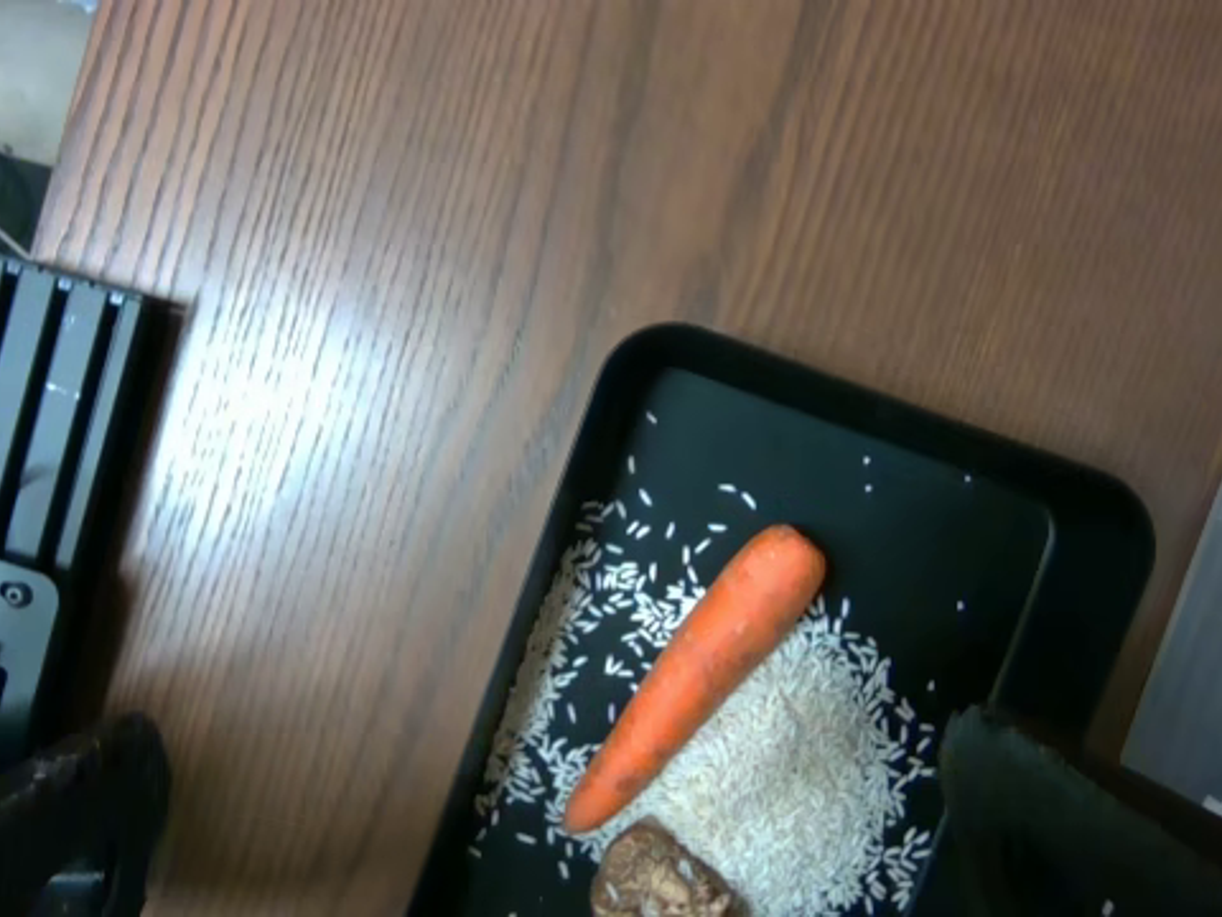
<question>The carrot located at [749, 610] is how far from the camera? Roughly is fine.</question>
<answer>It's 11in away.</answer>
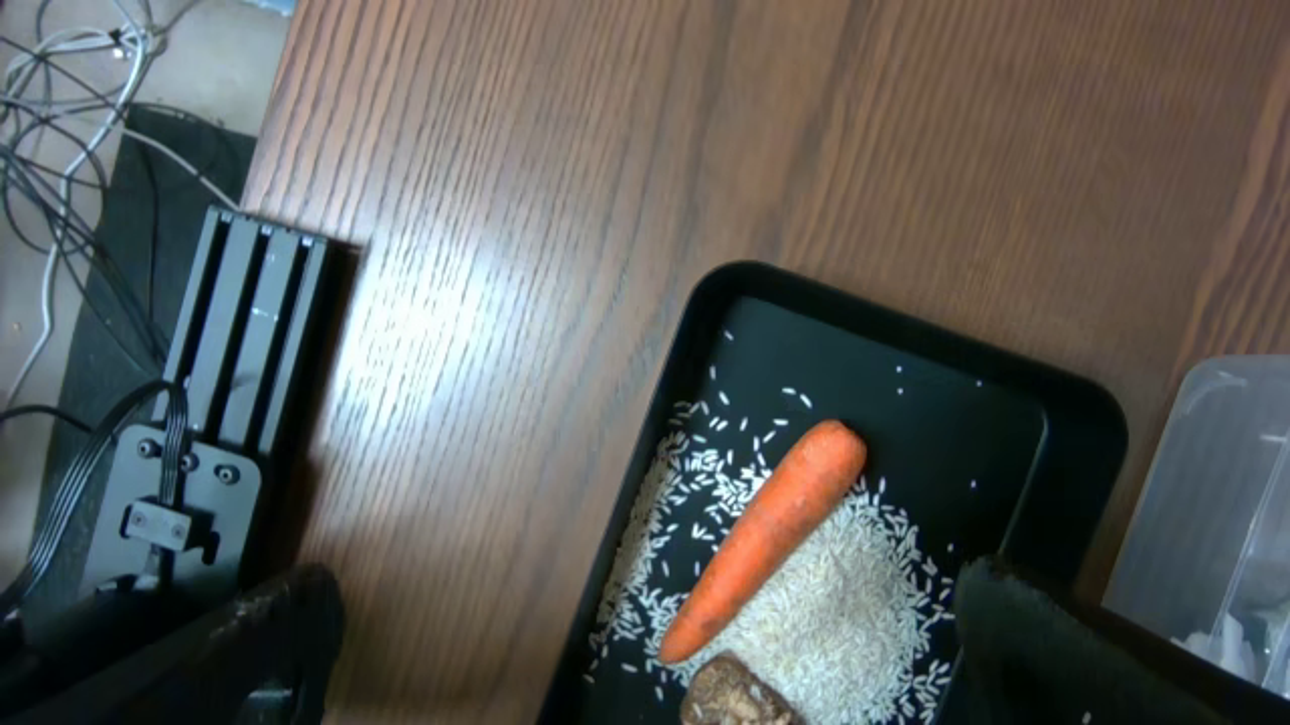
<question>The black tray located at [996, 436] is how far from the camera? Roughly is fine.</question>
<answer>It's 12in away.</answer>
